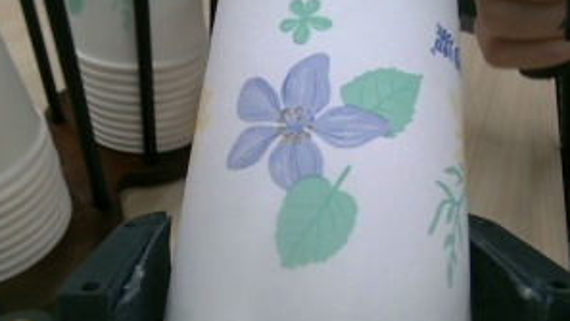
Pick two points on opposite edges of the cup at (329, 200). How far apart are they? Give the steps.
Physical span: about 4.5 cm
Edges: (185, 200), (465, 200)
Span in the image = 465 - 185 = 280 px
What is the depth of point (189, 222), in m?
0.068
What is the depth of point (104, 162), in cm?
21.8
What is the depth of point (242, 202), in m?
0.061
